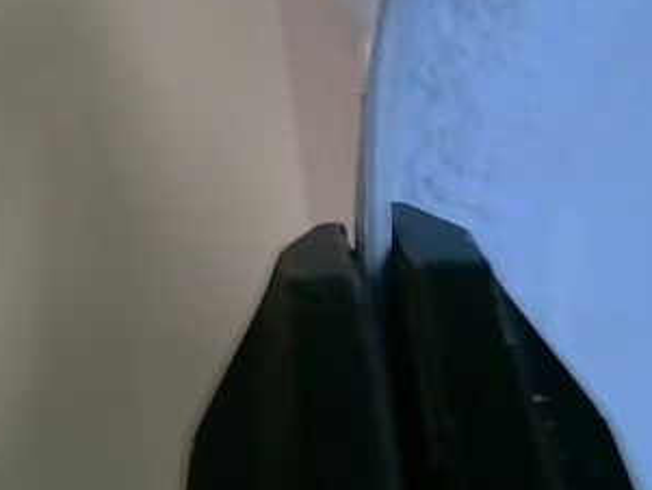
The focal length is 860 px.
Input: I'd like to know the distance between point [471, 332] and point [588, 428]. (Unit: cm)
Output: They're about 1.1cm apart.
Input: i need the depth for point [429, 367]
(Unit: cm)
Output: It's 7.0cm away.
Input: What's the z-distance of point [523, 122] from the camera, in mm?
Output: Maybe 120mm.
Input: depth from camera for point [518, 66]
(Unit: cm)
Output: Its depth is about 12.0cm.
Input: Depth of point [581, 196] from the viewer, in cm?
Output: The camera is 12.2cm from point [581, 196].
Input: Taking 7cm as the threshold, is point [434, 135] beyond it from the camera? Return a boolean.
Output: true
